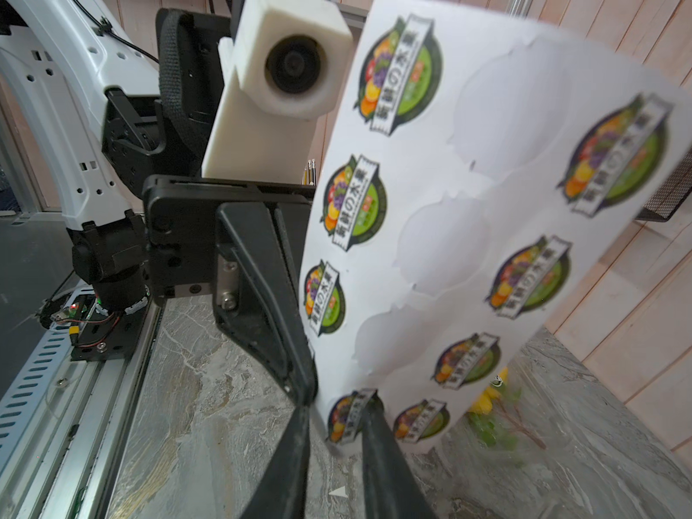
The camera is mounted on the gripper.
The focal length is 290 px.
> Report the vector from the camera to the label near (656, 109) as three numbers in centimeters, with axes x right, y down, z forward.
[5.1, -2.2, 4.6]
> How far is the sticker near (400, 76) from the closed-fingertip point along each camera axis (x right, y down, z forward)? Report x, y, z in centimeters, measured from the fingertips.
[1.2, -8.6, -3.5]
